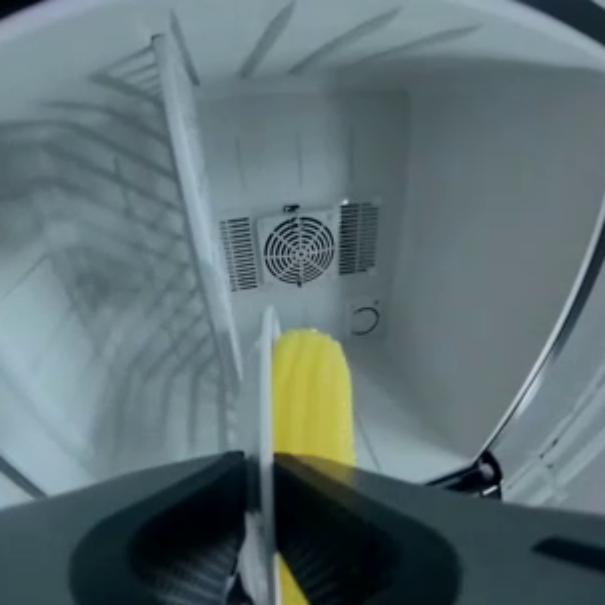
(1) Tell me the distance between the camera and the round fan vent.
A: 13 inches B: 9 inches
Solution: A
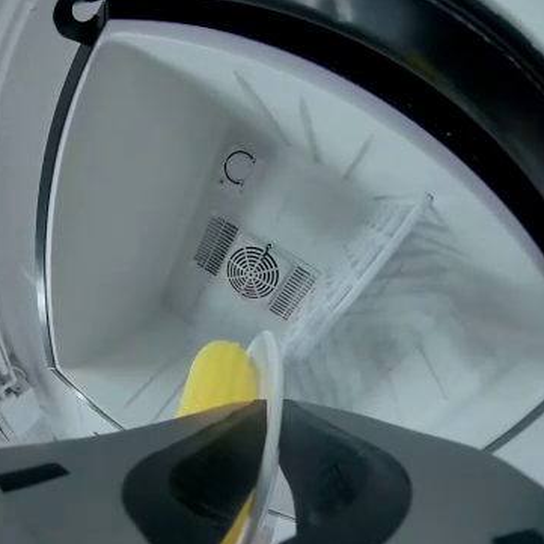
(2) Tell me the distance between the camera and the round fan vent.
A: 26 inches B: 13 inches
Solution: B
